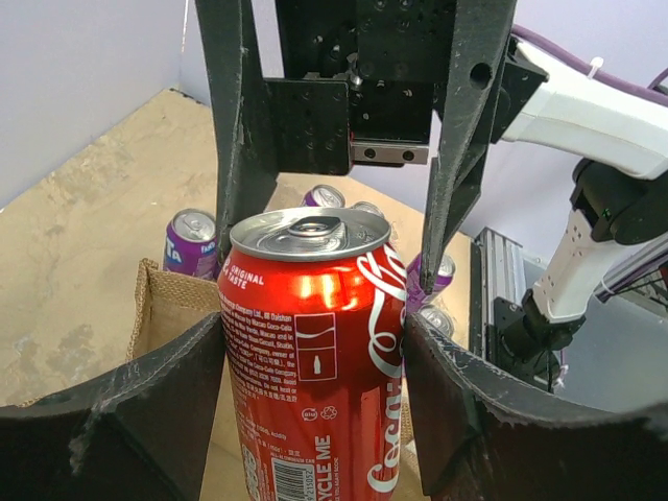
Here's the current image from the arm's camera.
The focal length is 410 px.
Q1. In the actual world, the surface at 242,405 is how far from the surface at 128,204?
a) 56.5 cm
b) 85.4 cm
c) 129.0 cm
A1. a) 56.5 cm

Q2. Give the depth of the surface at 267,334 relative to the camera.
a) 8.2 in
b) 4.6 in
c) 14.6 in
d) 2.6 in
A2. b) 4.6 in

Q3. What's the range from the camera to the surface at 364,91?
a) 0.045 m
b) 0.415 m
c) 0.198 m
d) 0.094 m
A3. c) 0.198 m

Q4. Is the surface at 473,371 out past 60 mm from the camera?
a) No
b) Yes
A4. b) Yes

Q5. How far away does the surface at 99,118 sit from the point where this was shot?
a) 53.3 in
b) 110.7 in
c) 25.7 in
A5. c) 25.7 in

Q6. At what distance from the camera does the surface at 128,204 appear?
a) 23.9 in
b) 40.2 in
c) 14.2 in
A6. a) 23.9 in

